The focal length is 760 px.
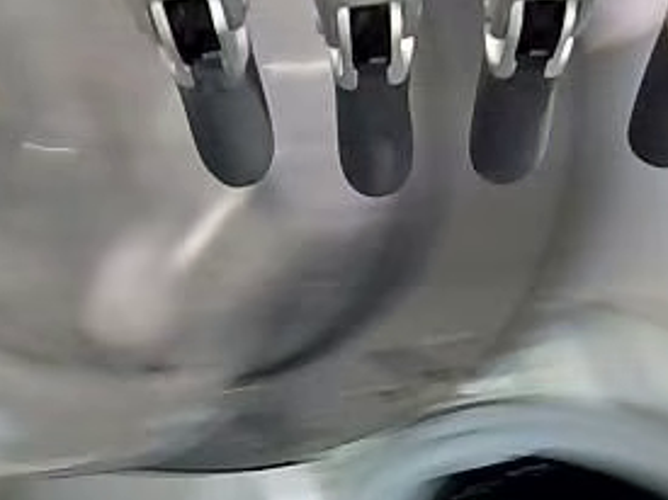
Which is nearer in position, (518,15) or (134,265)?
(518,15)

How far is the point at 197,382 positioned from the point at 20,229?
0.349ft

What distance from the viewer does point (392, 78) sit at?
0.118 meters

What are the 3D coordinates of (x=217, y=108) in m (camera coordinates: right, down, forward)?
(-0.018, -0.022, 0.126)

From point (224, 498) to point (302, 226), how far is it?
226 millimetres

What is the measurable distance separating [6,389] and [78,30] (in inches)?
6.68

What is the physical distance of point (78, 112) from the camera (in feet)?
0.902

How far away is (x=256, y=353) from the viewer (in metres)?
0.345

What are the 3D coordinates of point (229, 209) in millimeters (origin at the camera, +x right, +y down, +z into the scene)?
(-40, -15, 297)

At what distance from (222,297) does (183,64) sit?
217 mm

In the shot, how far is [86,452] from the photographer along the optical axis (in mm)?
374

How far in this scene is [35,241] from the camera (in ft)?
1.003

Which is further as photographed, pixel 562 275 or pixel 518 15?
pixel 562 275

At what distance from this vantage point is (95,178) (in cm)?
29.0

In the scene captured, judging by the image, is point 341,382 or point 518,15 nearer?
point 518,15

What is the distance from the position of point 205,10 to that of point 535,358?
286mm

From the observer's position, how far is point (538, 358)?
13.86 inches

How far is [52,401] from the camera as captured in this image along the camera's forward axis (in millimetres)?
350

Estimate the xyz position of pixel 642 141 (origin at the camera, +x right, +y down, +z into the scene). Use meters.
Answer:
(0.052, -0.018, 0.129)

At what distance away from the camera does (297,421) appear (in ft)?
1.242

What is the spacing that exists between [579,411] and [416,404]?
0.079m
